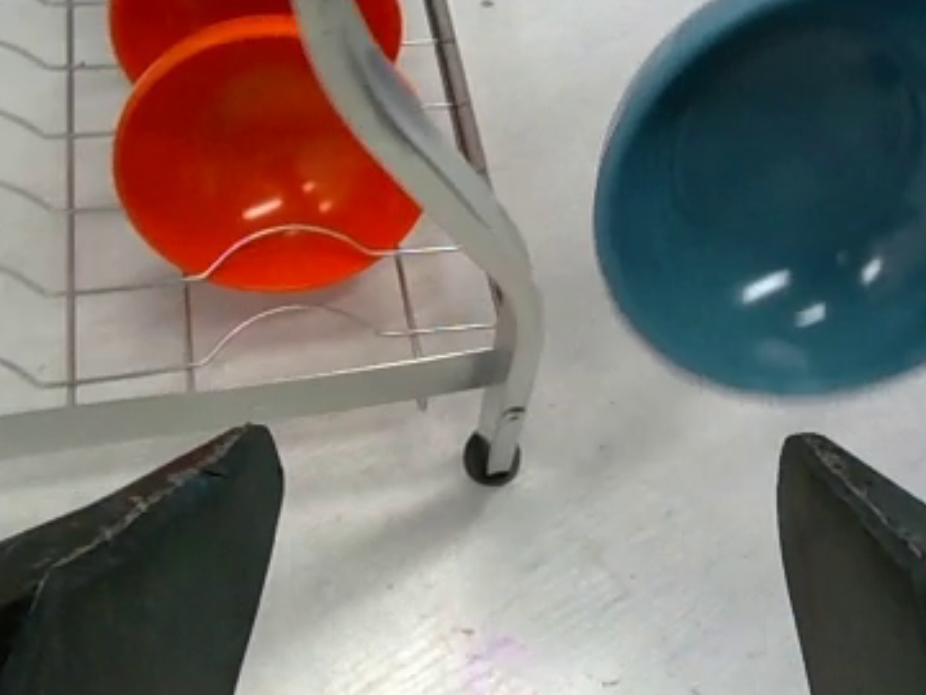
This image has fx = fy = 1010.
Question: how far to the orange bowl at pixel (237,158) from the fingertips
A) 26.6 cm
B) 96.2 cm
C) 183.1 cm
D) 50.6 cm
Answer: A) 26.6 cm

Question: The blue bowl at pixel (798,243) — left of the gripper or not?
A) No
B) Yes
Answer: A) No

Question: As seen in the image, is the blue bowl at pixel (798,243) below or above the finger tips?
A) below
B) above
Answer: B) above

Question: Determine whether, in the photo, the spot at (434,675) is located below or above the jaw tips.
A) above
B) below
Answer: B) below

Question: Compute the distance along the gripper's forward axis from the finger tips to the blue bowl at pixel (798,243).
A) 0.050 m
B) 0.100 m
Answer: B) 0.100 m

